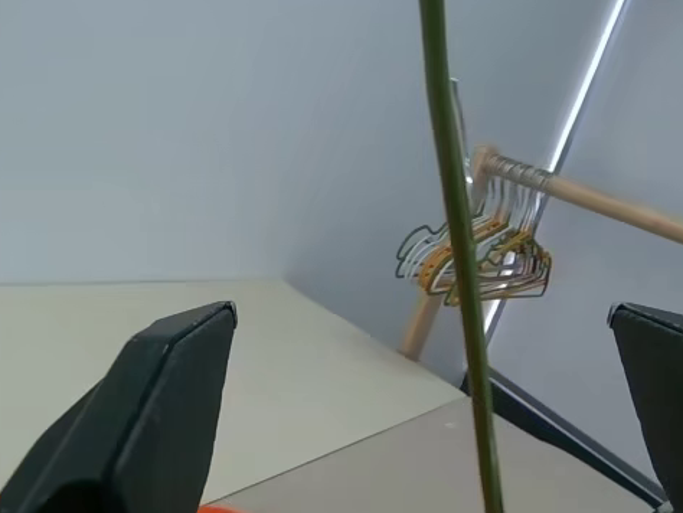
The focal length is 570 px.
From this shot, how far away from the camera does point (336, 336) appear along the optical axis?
79.7 centimetres

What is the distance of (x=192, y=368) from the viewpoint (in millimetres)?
81

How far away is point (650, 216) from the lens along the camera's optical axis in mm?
692

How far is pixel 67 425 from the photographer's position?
6.6 centimetres

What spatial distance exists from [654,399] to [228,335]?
72mm

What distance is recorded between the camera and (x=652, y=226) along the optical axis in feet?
2.27

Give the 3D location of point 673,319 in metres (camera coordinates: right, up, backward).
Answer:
(0.053, -0.010, -0.087)

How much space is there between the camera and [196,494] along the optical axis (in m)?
0.08

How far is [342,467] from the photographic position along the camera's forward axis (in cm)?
49.4

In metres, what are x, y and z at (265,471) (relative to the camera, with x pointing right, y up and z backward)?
(-0.061, -0.175, -0.452)

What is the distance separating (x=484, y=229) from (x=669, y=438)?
0.74 m

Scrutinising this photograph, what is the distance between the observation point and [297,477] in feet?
1.50

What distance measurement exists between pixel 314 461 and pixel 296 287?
46.3 centimetres

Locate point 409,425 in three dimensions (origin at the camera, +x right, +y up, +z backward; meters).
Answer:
(0.076, -0.188, -0.617)

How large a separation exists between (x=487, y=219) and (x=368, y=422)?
0.38 m

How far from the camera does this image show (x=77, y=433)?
6.4 centimetres
